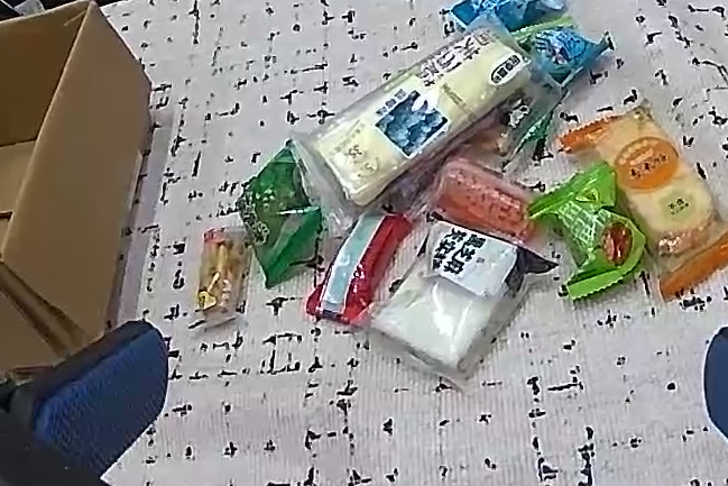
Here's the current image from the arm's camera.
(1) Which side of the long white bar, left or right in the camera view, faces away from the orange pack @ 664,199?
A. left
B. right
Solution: A.
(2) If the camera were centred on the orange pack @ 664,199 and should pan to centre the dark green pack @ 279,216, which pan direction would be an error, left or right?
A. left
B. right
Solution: B.
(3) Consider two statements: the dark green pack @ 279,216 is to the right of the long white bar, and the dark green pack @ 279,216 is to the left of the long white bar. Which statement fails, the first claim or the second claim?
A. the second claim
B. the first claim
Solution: B.
